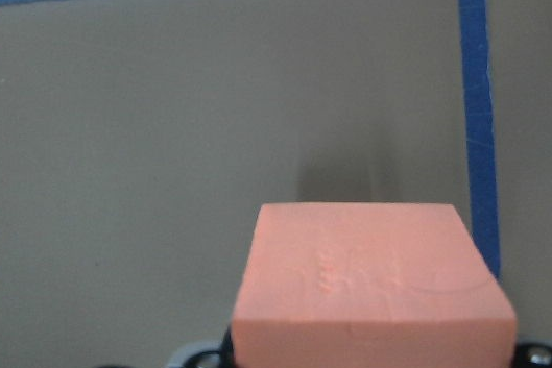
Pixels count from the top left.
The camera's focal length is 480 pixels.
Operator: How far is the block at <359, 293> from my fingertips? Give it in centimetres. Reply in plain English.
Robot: About 4.8 centimetres.
